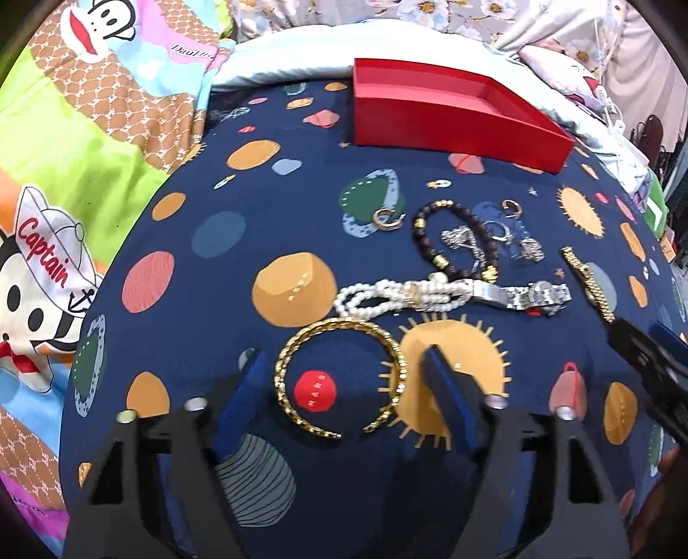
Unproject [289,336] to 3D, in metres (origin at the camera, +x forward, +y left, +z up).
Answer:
(0.126, 0.027, -0.028)

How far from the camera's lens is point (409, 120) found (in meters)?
0.194

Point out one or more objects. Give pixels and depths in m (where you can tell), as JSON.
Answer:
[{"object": "gold watch", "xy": [589, 284]}, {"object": "gold chain bangle", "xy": [340, 379]}, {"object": "navy planet-print cloth", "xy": [215, 267], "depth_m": 0.150}, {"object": "silver watch", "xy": [525, 295], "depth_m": 0.131}, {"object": "dark bead bracelet", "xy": [452, 241]}, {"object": "empty red box", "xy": [452, 116], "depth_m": 0.185}]

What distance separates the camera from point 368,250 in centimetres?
15.6

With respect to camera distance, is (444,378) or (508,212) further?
(508,212)

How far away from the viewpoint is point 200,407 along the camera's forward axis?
6.9cm

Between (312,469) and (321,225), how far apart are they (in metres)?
0.138

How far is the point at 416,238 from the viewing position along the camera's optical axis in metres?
0.160

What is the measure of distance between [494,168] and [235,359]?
26.5cm

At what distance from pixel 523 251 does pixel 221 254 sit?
8.06 inches

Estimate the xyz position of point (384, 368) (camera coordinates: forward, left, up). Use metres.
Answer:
(0.118, -0.019, -0.041)

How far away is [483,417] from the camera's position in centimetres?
6.6

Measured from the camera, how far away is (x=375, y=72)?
324mm

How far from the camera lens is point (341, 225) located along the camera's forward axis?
0.167 m

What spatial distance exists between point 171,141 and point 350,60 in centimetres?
31.5

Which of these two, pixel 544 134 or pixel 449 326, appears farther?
pixel 544 134

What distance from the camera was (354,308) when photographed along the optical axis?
131 mm

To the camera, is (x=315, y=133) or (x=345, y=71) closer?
(x=315, y=133)
